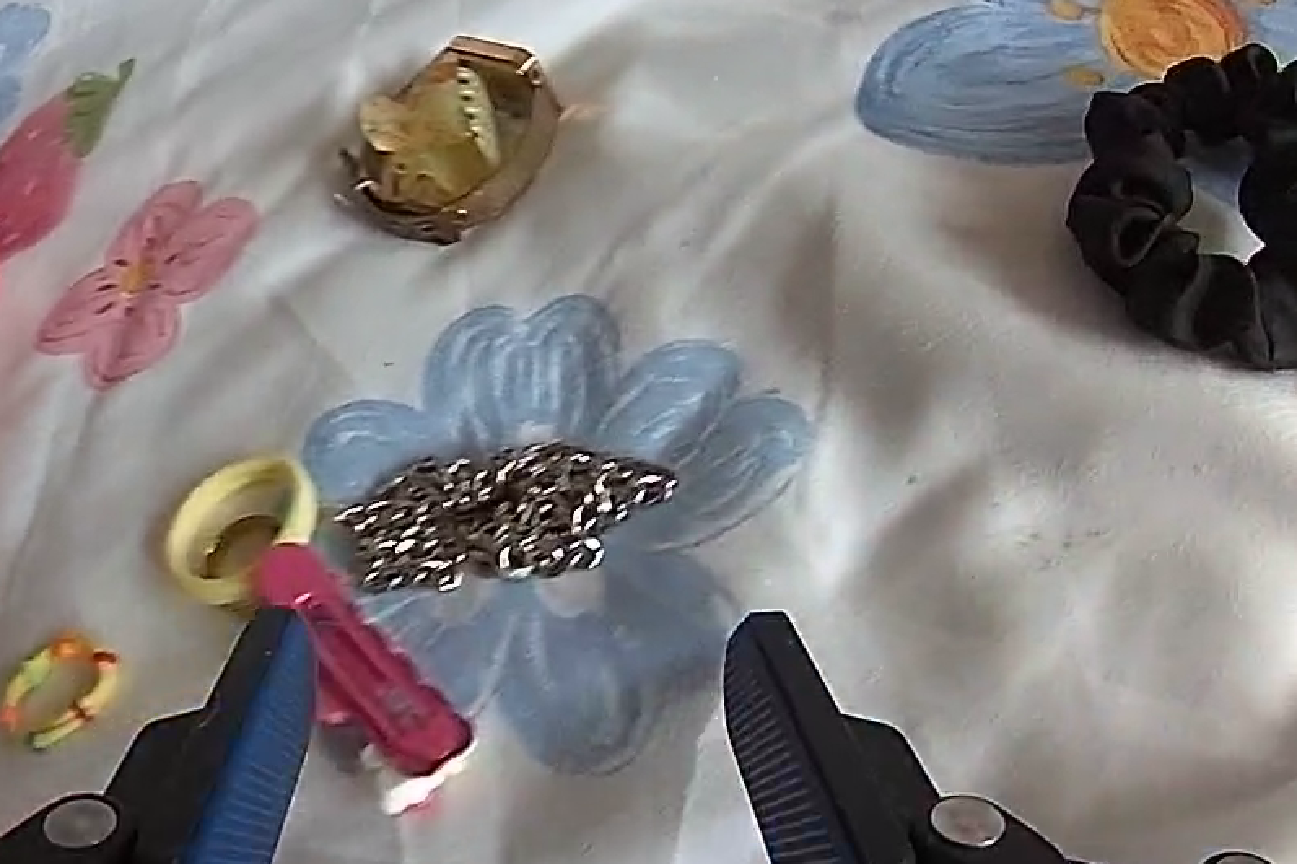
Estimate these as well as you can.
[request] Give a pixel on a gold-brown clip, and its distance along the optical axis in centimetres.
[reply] 451,160, 24.3cm
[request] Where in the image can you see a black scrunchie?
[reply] 1208,217
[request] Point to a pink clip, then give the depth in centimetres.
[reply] 370,672, 16.5cm
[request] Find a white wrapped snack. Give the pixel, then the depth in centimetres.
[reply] no white wrapped snack in view
